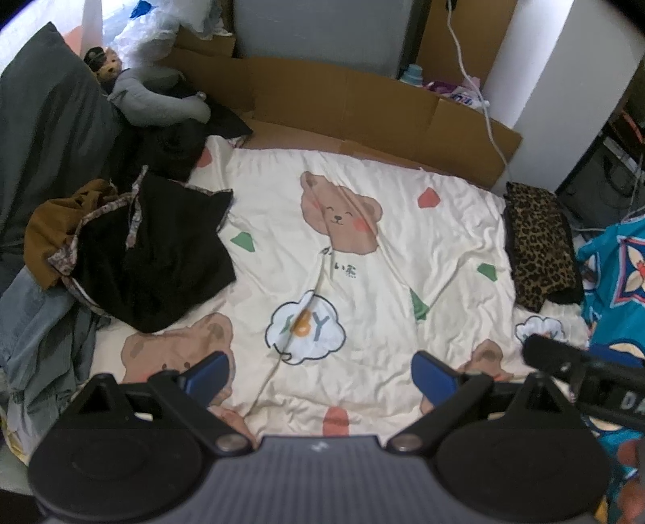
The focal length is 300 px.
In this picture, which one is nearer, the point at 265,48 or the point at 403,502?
the point at 403,502

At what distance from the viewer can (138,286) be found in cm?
45.4

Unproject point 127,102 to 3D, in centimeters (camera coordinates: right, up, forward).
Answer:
(-45.5, 42.7, 49.7)

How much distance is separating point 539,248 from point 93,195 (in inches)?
38.30

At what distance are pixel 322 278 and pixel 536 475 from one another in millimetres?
530

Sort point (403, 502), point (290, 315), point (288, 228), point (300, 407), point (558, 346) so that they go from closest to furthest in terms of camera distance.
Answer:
point (403, 502) < point (558, 346) < point (300, 407) < point (290, 315) < point (288, 228)

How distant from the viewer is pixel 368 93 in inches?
25.56

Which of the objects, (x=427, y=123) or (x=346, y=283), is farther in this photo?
(x=427, y=123)

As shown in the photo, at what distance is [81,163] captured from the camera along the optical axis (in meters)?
0.476

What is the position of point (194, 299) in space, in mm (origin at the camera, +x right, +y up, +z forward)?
(-226, -29, 500)

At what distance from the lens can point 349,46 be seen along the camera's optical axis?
0.581 m

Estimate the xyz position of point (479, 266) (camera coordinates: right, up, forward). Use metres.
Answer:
(0.358, 0.037, 0.606)

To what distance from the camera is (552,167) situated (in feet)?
1.972

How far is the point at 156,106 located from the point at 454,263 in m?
0.774

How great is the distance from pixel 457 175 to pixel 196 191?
2.284ft

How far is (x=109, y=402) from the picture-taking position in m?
0.071

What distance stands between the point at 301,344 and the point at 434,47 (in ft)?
3.163

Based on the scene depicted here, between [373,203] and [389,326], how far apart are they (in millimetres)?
293

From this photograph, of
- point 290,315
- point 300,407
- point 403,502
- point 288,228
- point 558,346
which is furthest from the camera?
point 288,228

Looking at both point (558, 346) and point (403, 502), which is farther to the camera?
point (558, 346)

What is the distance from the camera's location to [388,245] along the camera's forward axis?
0.612 metres

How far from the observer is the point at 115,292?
443mm

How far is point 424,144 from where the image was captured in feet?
2.348
